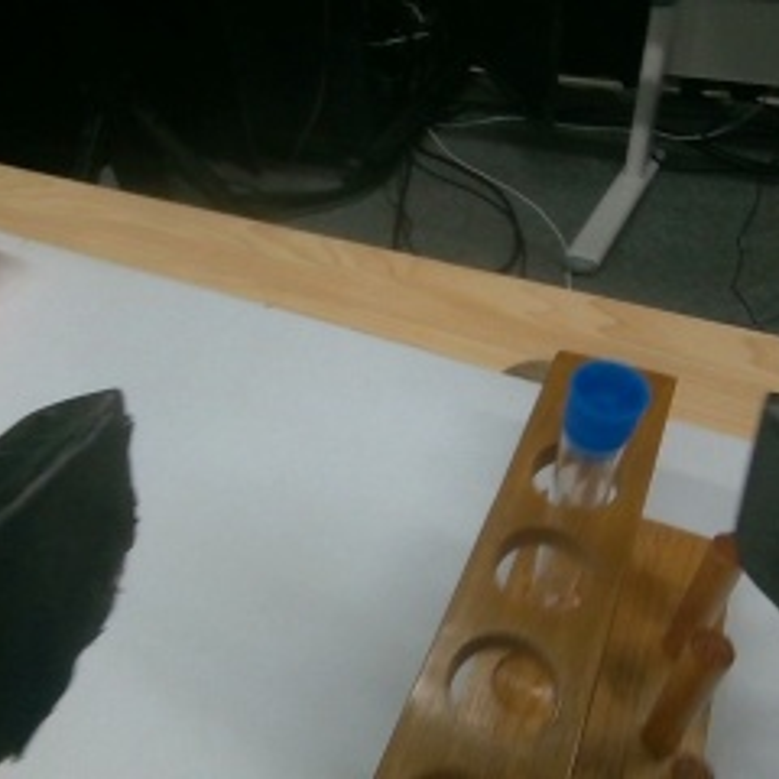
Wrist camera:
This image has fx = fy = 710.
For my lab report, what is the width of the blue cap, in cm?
1.6 cm.

